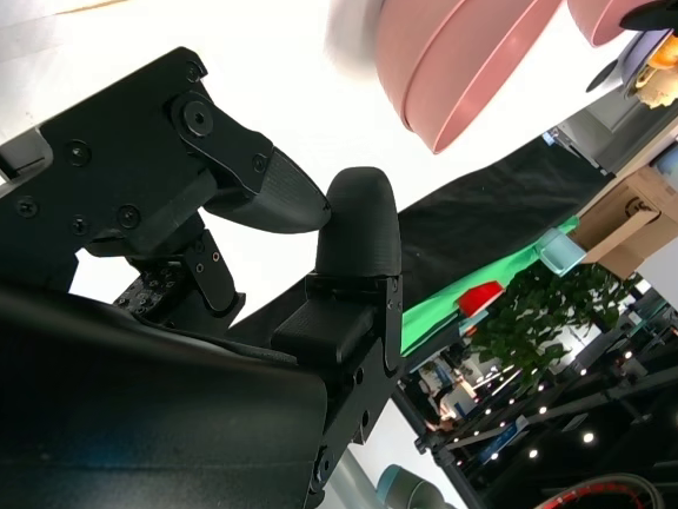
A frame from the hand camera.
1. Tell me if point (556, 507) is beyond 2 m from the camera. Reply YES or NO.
YES
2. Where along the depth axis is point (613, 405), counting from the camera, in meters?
4.418 m
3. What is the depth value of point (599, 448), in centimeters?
416.3 cm
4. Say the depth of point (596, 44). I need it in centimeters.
37.4 cm
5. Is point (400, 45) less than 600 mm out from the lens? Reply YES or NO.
YES
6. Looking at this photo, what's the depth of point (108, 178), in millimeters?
74 mm
